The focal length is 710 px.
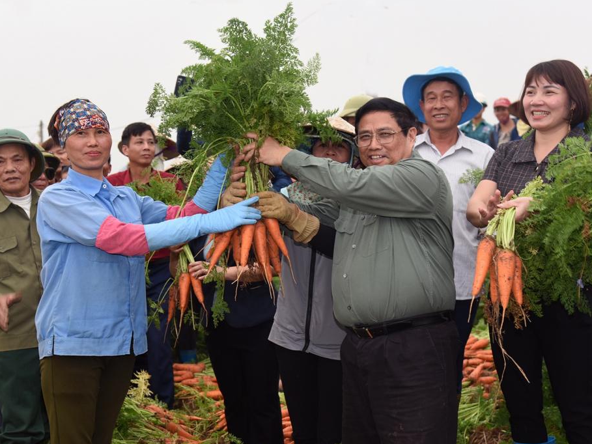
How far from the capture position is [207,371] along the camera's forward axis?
6.43m

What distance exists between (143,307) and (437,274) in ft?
5.16

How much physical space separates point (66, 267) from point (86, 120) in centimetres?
76

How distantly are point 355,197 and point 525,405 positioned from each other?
1.54 meters

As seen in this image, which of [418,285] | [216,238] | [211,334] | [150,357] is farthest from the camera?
[150,357]

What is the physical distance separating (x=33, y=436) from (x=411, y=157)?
2607 millimetres

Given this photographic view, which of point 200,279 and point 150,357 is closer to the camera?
point 200,279

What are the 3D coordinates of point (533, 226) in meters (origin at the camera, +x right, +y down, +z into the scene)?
(1.11, 0.02, 3.35)

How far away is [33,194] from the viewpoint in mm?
4393

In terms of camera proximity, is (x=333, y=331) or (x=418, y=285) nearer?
(x=418, y=285)

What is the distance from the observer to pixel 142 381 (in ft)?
16.0

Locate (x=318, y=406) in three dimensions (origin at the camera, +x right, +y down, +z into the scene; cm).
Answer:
(12, 103, 396)

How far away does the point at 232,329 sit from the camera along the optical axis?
4298 mm

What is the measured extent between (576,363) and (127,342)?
7.20 feet

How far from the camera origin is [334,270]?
130 inches

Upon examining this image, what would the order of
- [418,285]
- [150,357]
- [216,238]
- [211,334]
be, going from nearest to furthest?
[418,285], [216,238], [211,334], [150,357]

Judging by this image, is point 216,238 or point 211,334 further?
point 211,334

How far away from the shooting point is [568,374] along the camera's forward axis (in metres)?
3.44

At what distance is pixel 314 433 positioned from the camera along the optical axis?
13.1 feet

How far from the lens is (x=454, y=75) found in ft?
14.2

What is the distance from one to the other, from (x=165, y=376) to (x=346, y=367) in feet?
8.89

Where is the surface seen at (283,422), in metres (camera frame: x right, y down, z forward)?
(-0.09, 1.47, 5.18)

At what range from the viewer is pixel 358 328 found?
312 centimetres
